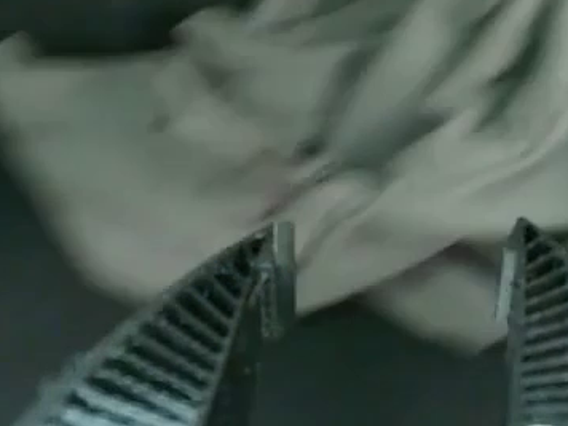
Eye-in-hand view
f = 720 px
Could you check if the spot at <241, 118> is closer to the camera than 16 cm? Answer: no
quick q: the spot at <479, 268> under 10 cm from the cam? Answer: no
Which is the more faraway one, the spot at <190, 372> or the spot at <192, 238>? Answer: spot at <192, 238>
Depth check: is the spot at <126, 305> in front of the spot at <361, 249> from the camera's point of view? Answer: no
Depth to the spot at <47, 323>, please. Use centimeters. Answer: 23.1
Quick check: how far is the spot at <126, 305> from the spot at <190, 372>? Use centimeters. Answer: 13.7
